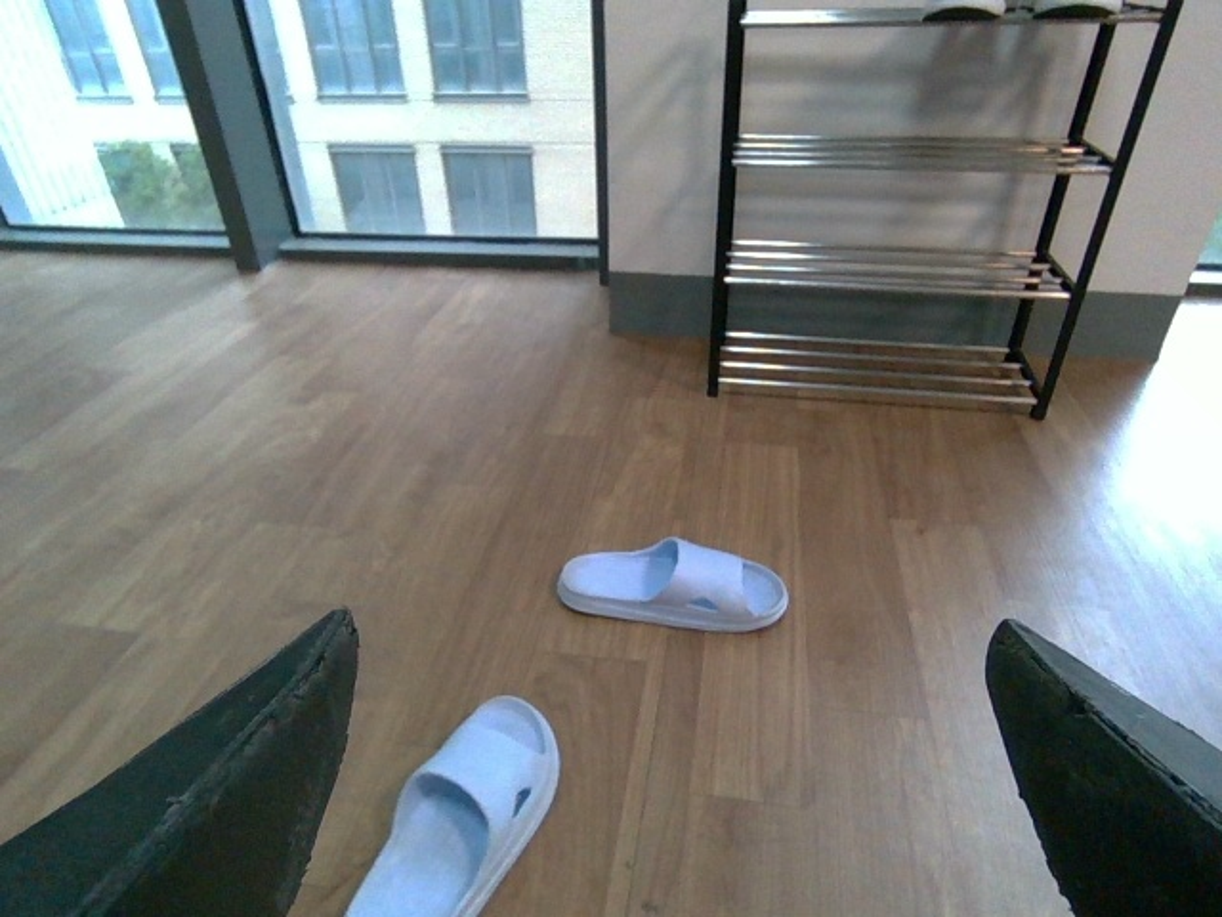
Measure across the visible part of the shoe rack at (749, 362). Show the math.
True span: about 54.1 cm
Edges: (720, 188), (1112, 210)
Span in pixels = sqrt((1112 - 720)^2 + (210 - 188)^2) = 393 px
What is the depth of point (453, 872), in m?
0.56
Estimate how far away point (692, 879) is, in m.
0.58
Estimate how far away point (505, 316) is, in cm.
155.7
